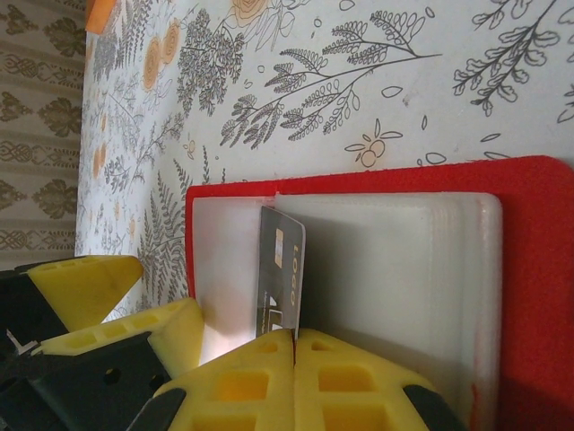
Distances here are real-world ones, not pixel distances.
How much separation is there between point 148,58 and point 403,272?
0.910ft

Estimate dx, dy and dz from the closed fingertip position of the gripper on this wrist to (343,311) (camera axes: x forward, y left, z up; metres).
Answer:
(0.003, -0.013, 0.009)

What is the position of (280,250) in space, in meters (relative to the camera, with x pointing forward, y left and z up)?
(0.109, 0.003, -0.011)

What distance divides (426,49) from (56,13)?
0.738 m

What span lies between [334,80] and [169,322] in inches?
4.36

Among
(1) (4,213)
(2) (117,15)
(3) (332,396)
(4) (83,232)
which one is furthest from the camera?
(1) (4,213)

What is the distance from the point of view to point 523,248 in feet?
0.217

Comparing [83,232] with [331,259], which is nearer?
[331,259]

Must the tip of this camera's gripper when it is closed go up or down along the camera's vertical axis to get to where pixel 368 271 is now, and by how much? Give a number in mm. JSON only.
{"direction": "up", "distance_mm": 21}

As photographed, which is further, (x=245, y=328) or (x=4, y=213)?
(x=4, y=213)

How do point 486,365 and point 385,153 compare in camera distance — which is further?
point 385,153

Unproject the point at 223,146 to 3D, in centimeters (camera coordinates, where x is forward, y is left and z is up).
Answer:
(16.9, 3.2, 3.3)

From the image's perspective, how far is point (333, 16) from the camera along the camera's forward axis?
0.114 m

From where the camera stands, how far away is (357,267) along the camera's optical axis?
0.092m

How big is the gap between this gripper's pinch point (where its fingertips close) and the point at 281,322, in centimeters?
1.4

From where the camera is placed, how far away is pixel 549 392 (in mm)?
63

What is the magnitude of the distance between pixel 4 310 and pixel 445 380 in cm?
23.2

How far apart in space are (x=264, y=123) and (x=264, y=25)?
0.042 m

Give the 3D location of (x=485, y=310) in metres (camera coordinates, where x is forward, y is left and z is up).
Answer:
(0.069, -0.039, -0.019)

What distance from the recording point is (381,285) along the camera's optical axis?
8.6 centimetres

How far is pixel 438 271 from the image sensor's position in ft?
0.244

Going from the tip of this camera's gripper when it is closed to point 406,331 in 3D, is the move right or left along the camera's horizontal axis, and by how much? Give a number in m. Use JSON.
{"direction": "right", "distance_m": 0.026}

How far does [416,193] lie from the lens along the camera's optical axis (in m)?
0.083

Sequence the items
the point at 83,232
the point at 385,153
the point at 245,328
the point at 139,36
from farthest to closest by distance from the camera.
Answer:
the point at 83,232 → the point at 139,36 → the point at 245,328 → the point at 385,153

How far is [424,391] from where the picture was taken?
0.202 ft

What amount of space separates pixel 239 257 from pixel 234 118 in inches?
2.54

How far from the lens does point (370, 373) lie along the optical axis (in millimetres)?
69
